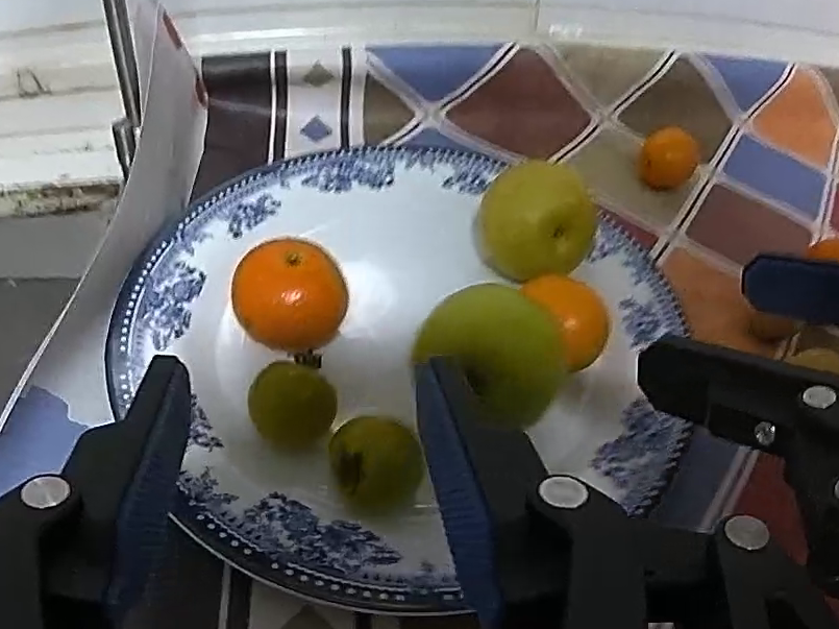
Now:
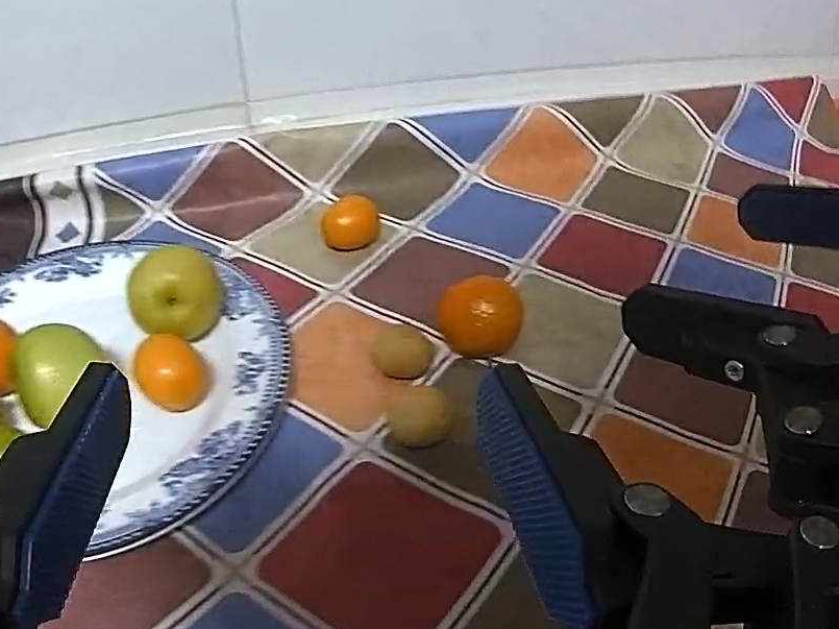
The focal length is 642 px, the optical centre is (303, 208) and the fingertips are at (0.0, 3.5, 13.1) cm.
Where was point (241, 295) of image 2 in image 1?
[597, 231]
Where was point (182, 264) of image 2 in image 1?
[564, 187]
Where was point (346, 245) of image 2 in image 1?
[662, 184]
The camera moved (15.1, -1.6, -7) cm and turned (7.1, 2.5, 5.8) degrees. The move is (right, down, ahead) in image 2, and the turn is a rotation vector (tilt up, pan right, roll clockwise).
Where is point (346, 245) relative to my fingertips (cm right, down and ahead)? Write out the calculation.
Same point in image 1: (662, 184)
Lens distortion: too large to triangulate
Depth ≈ 37.6 cm
Right of the camera = (x − centre x) × depth ÷ focal length = (346 − 303) × 37.6 ÷ 642 = 2.5 cm
Down from the camera = (y − centre y) × depth ÷ focal length = (245 − 208) × 37.6 ÷ 642 = 2.2 cm
From the fingertips = (right, down, depth) − fingertips = (2.5, 2.2, 37.6) − (0.0, 3.5, 13.1) = (2.5, -1.3, 24.5) cm
Would the fingertips close on that exact spot? no
